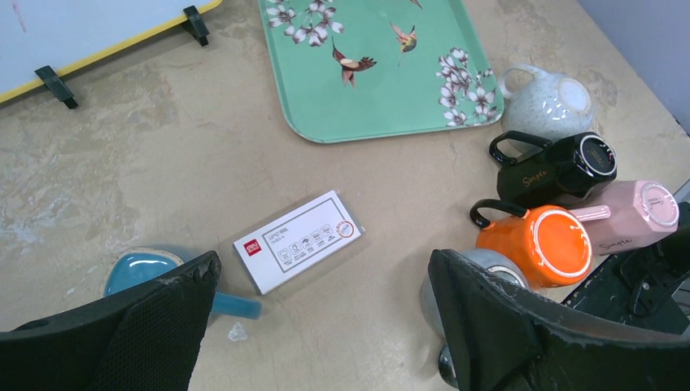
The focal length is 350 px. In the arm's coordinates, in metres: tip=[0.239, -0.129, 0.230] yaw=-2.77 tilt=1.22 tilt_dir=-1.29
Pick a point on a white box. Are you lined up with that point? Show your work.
White box: at (293, 242)
Spot straight below the gripper: (290, 303)
Offset right in the image: about -0.003 m
Offset up in the image: about 0.053 m
Image right, in the arm's axes = (cos(yaw), sin(yaw)) = (cos(-2.77), sin(-2.77)) = (-0.932, -0.363)
Image up, in the arm's axes = (-sin(yaw), cos(yaw)) = (0.363, -0.932)
Move = offset right * image right + offset up * image up = -0.003 * (-0.932, -0.363) + 0.053 * (0.363, -0.932) = (0.022, -0.048) m
New position = tip + move = (0.239, -0.129) + (0.022, -0.048) = (0.261, -0.177) m
Distance to move = sqrt(0.022^2 + (-0.048)^2) = 0.053 m
Lined up (within 0.02 m)? 0.053 >= 0.02, so no
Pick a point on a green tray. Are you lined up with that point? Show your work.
Green tray: at (391, 93)
Spot straight below the gripper: (290, 303)
Offset right in the image: about 0.114 m
Offset up in the image: about 0.264 m
Image right, in the arm's axes = (cos(yaw), sin(yaw)) = (cos(-2.77), sin(-2.77)) = (-0.932, -0.363)
Image up, in the arm's axes = (-sin(yaw), cos(yaw)) = (0.363, -0.932)
Move = offset right * image right + offset up * image up = 0.114 * (-0.932, -0.363) + 0.264 * (0.363, -0.932) = (-0.010, -0.287) m
New position = tip + move = (0.239, -0.129) + (-0.010, -0.287) = (0.229, -0.416) m
Distance to move = sqrt((-0.010)^2 + (-0.287)^2) = 0.287 m
Lined up (within 0.02 m)? 0.287 >= 0.02, so no
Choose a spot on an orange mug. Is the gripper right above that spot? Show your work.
Orange mug: at (539, 236)
Spot straight below the gripper: (290, 303)
Offset right in the image: about 0.235 m
Offset up in the image: about 0.061 m
Image right, in the arm's axes = (cos(yaw), sin(yaw)) = (cos(-2.77), sin(-2.77)) = (-0.932, -0.363)
Image up, in the arm's axes = (-sin(yaw), cos(yaw)) = (0.363, -0.932)
Move = offset right * image right + offset up * image up = 0.235 * (-0.932, -0.363) + 0.061 * (0.363, -0.932) = (-0.197, -0.142) m
New position = tip + move = (0.239, -0.129) + (-0.197, -0.142) = (0.042, -0.271) m
Distance to move = sqrt((-0.197)^2 + (-0.142)^2) = 0.243 m
Lined up (within 0.02 m)? 0.243 >= 0.02, so no
